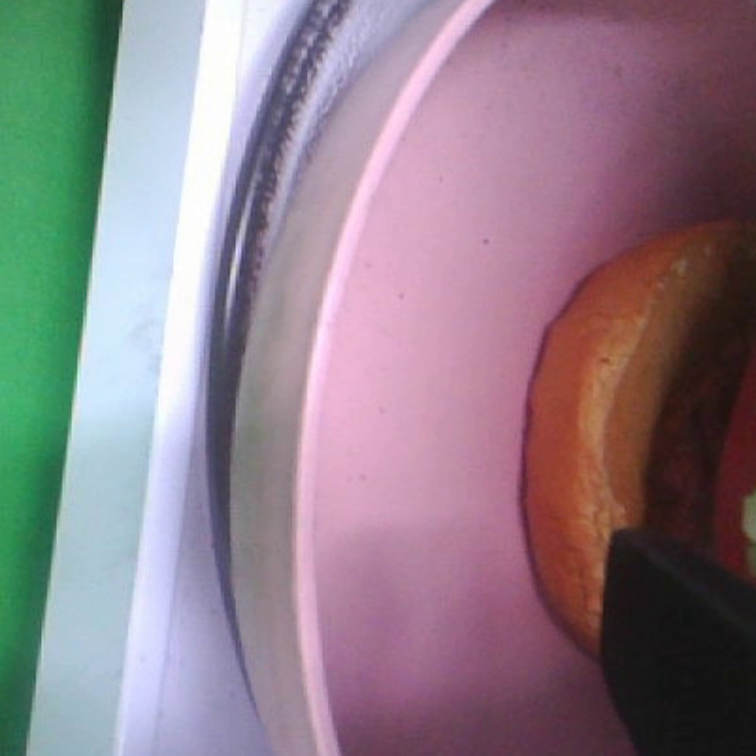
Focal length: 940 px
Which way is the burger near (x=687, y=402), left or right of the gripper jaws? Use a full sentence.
Compared with the jaws, the burger near (x=687, y=402) is off to the right.
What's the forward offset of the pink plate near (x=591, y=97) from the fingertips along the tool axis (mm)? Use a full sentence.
In the gripper's forward direction, the gap from the tips to the pink plate near (x=591, y=97) measures 112 millimeters.
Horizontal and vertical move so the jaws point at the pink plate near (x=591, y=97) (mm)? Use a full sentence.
The gripper is lined up with the pink plate near (x=591, y=97) once it moves 71 millimeters right and 59 millimeters up.
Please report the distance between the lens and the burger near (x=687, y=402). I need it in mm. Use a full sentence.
The depth of the burger near (x=687, y=402) is 196 millimeters.
